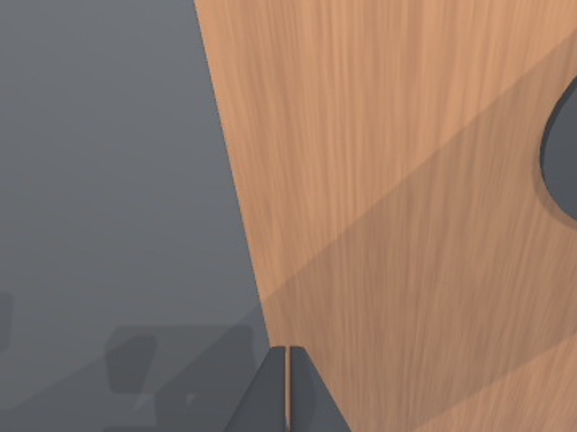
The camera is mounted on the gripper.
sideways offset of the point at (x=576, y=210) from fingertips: Right by 10.3 centimetres
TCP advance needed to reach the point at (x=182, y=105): 7.0 centimetres
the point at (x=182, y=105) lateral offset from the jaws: Left by 3.4 centimetres
